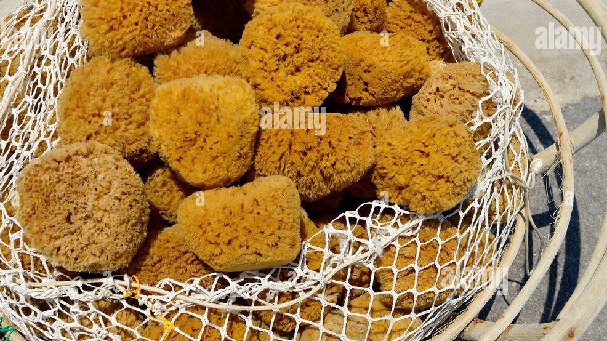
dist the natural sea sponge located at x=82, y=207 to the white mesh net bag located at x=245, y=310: 0.18 meters
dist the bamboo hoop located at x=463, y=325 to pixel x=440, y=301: 0.04 meters
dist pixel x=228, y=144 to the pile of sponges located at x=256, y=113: 0.04 meters
